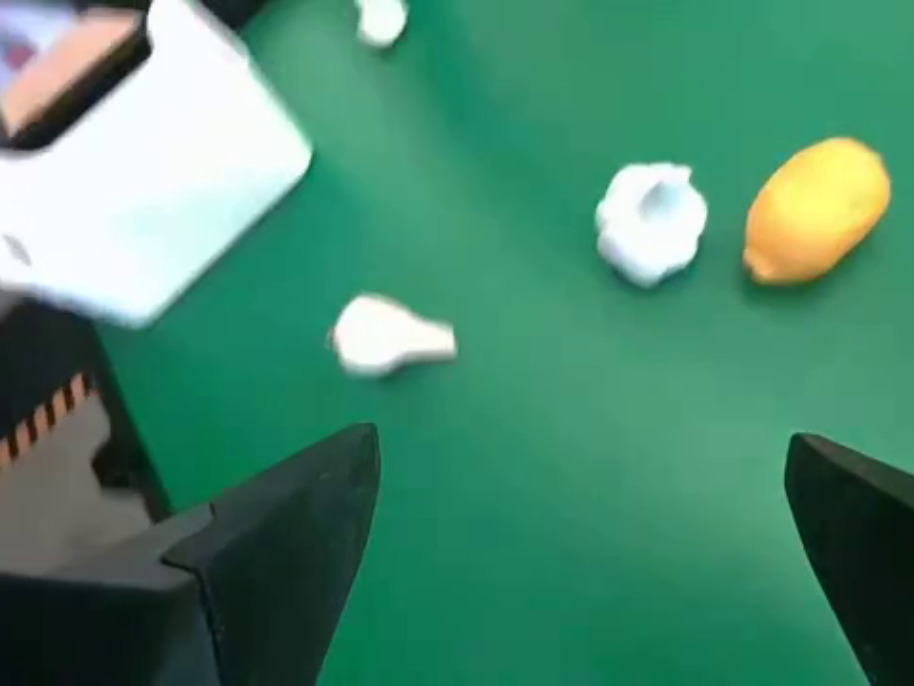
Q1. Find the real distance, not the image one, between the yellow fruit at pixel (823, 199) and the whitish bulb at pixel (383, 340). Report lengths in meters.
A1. Somewhere around 0.228 metres.

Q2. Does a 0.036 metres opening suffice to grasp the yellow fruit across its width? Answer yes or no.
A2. no

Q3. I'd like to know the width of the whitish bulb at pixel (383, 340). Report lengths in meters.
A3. Around 0.056 metres across.

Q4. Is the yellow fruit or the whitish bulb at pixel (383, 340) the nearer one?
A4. The yellow fruit is nearer the lens.

